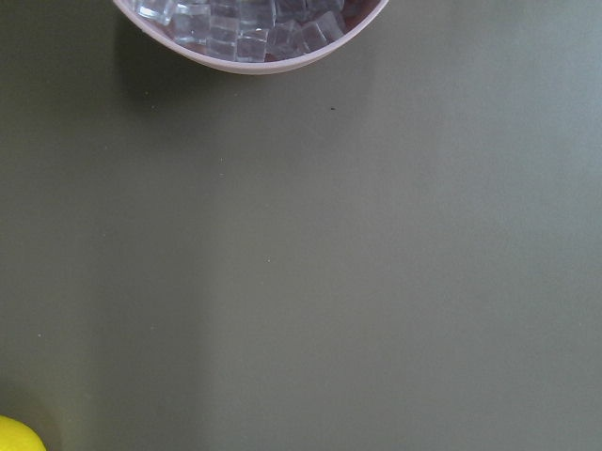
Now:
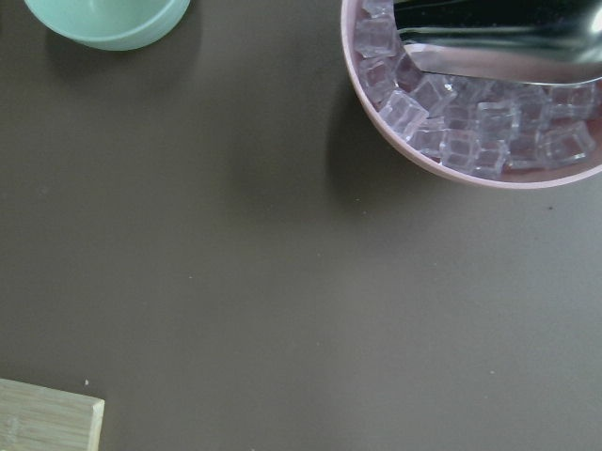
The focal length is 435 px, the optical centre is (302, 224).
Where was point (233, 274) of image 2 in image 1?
out of view
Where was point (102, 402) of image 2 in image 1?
out of view
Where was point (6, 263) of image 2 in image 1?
out of view
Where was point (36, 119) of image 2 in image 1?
out of view
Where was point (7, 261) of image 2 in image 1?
out of view
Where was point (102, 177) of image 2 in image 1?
out of view
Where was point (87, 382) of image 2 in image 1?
out of view
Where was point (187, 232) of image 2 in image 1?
out of view
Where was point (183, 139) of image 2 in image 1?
out of view
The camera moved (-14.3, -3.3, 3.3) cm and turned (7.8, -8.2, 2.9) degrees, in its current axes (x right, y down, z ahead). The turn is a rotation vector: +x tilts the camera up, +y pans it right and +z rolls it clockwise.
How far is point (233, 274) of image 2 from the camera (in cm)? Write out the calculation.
Same point in image 1: out of view, so can't triangulate
Depth by eye ~ 34.8 cm
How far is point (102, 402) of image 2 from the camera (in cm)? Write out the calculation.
Same point in image 1: out of view, so can't triangulate
Depth by eye ~ 34.9 cm
